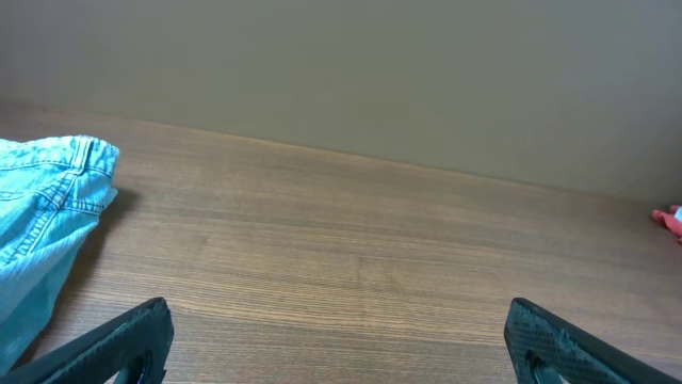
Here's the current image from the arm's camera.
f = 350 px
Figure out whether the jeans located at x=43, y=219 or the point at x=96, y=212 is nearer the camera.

That's the jeans located at x=43, y=219.

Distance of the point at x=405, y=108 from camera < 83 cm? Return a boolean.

true

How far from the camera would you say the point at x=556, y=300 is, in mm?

Roughly 389 mm.

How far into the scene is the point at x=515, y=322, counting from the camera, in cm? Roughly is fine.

9 cm from the camera.

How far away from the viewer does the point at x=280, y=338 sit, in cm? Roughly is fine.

Around 28 cm.

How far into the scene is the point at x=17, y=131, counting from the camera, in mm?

Around 465 mm.

